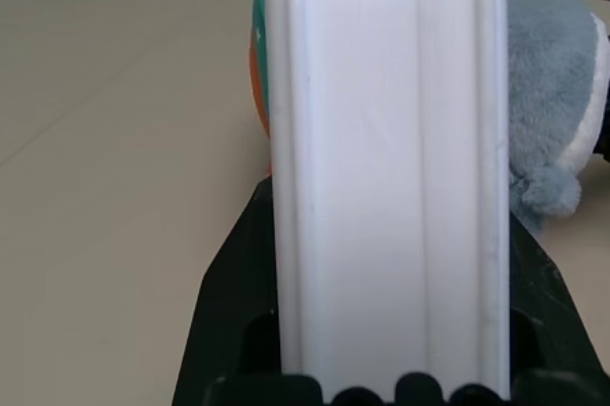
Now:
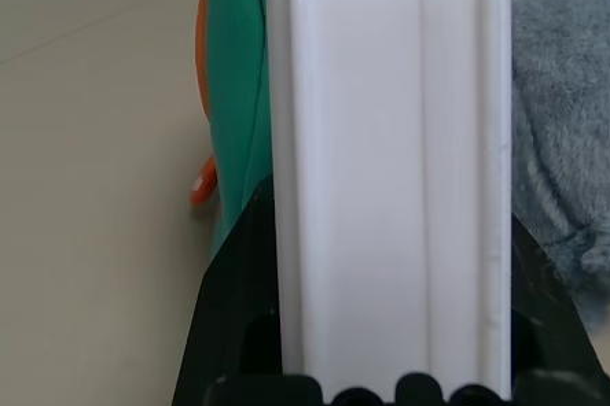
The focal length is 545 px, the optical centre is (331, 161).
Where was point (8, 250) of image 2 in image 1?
[143, 245]
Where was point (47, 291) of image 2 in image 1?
[178, 271]
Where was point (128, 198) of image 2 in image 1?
[221, 192]
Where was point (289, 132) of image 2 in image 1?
moved
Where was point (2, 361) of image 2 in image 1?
[159, 323]
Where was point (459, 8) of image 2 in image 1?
moved
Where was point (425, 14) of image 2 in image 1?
moved
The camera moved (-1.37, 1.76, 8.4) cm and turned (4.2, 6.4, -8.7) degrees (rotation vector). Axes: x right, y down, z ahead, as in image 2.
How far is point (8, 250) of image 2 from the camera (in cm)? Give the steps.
Same point in image 1: (143, 245)
Lens distortion: small
With the camera's turn undone = (143, 245) rotated by (-4.2, -6.4, 8.7) degrees = (55, 255)
Parallax in x = 55 - 8 = 47 px
Pixels from centre = 55 - 331 = -276 px
Depth = (focal length × move right - pixels from centre × move ahead) / parallax = (545 × (-1.37) - (-276) × 8.4) / 47 = (-746.65 - (-2318.4)) / 47 = 1571.75 / 47 = 33.4 cm
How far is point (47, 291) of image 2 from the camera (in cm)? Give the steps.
Same point in image 1: (178, 271)
Lens distortion: small
With the camera's turn undone = (178, 271) rotated by (-4.2, -6.4, 8.7) degrees = (88, 288)
Parallax in x = 88 - 47 = 41 px
Pixels from centre = 88 - 331 = -243 px
Depth = (focal length × move right - pixels from centre × move ahead) / parallax = (545 × (-1.37) - (-243) × 8.4) / 41 = (-746.65 - (-2041.2)) / 41 = 1294.55 / 41 = 31.6 cm
